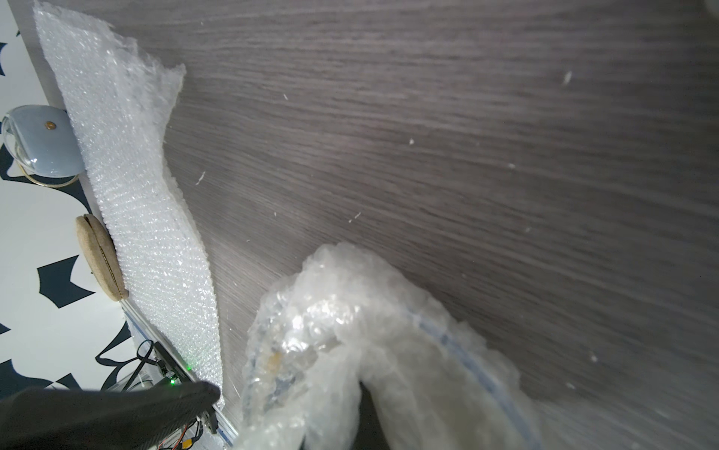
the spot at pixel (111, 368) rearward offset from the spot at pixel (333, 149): 21.5 inches
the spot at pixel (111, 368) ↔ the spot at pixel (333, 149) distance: 35.7 inches
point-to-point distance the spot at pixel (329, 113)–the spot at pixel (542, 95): 2.9 inches
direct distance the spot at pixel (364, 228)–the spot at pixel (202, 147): 5.2 inches
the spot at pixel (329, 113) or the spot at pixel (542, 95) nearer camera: The spot at pixel (542, 95)
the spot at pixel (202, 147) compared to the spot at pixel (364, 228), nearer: The spot at pixel (364, 228)
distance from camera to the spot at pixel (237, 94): 5.4 inches
